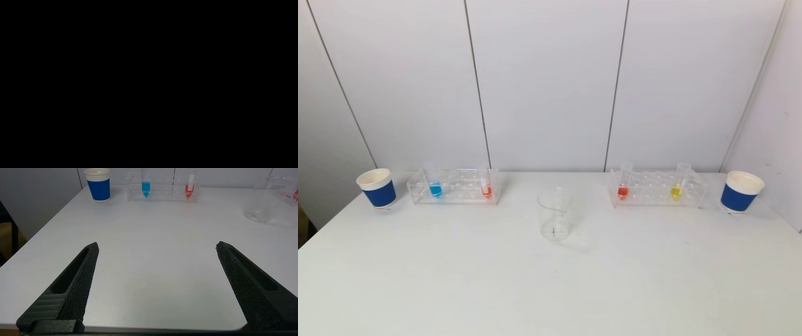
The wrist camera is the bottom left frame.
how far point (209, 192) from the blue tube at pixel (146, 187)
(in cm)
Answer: 26.8 cm
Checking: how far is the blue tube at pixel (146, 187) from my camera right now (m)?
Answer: 0.500 m
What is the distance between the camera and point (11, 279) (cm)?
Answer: 26.6 cm
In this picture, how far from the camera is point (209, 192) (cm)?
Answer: 59.3 cm
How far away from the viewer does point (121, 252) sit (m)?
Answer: 0.320 m
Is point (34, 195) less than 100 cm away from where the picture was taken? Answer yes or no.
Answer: yes
